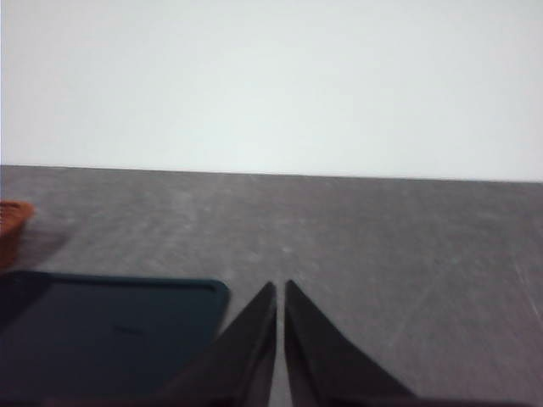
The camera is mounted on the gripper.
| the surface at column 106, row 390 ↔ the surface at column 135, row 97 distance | 55 cm |
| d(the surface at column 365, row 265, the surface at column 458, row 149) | 36 cm |
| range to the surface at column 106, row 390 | 30 cm |
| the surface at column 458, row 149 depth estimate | 69 cm |
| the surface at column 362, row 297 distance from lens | 41 cm |
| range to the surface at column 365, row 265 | 46 cm |
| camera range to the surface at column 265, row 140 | 72 cm |
